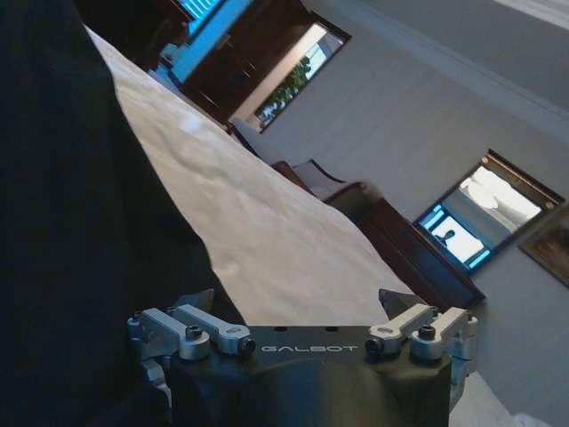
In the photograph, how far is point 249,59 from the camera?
4.825 metres

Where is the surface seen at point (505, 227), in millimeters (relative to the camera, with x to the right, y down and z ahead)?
(1952, 92, 3002)

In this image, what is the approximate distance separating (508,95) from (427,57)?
98.9 centimetres

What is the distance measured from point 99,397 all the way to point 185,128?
514mm

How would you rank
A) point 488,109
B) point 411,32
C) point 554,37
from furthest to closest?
point 411,32 > point 488,109 > point 554,37

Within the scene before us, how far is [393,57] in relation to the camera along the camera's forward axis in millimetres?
4045

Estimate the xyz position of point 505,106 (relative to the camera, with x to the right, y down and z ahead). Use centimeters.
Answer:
(212.6, -104.7, 326.5)

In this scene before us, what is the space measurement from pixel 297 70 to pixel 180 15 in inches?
99.24

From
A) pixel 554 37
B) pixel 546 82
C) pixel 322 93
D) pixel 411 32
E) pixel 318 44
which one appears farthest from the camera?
pixel 318 44

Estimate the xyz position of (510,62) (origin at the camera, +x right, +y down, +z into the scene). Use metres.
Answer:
(2.016, -1.353, 3.023)

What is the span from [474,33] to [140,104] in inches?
140.50

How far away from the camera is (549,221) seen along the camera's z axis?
9.385ft

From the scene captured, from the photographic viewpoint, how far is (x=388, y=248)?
3.006 metres

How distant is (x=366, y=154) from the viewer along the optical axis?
3.894m

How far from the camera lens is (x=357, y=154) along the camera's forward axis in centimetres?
395.3

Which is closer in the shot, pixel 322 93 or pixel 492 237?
pixel 492 237

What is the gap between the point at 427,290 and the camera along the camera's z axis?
2763mm

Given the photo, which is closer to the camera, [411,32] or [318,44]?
[411,32]

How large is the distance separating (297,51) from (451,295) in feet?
13.165

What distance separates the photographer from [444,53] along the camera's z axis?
3.687 m

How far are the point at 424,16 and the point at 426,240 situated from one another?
92.05 inches

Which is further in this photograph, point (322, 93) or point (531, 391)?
point (322, 93)

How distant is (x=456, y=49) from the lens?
11.533 feet
